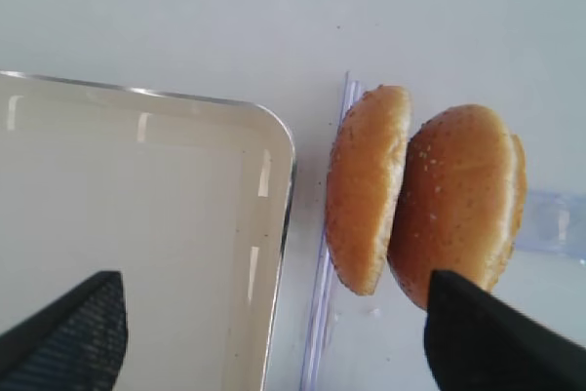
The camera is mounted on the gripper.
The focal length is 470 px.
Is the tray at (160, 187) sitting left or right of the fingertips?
I'm going with left.

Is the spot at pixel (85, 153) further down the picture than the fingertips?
No.

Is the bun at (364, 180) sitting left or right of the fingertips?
I'm going with right.

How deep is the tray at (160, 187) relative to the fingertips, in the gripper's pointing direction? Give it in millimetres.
The tray at (160, 187) is 156 millimetres ahead.

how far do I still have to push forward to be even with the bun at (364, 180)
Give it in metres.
About 0.062 metres, forward only.

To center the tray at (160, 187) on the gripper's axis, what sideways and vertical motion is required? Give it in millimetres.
It's 66 millimetres to the left and 25 millimetres down in the gripper's frame.

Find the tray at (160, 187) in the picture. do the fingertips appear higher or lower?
In the picture, the fingertips appear lower than the tray at (160, 187).

